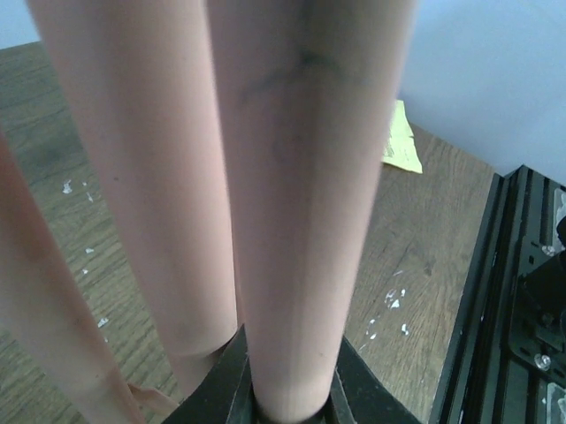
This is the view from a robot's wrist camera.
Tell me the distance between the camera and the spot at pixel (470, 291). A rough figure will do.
I'd say 40 centimeters.
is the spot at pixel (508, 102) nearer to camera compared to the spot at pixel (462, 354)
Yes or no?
no
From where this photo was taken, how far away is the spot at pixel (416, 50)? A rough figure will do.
Somewhere near 61 centimeters.
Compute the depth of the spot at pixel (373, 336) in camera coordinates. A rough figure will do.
That's 33 centimeters.
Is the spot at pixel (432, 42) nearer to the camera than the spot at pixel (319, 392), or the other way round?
The spot at pixel (319, 392), I think.
